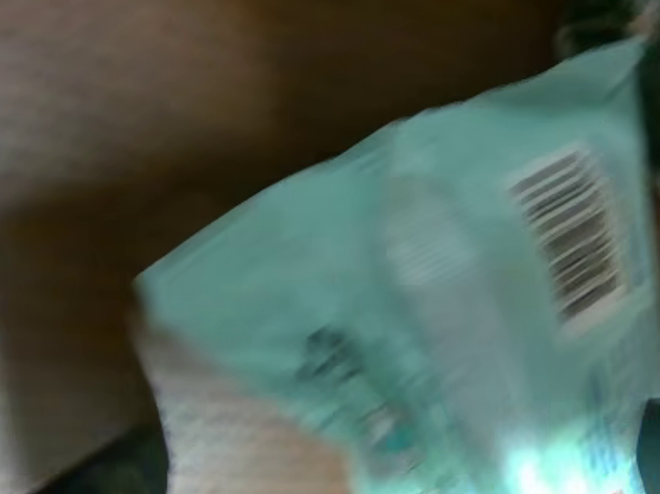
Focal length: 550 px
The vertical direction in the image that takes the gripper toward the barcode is up.
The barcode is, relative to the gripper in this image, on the right.
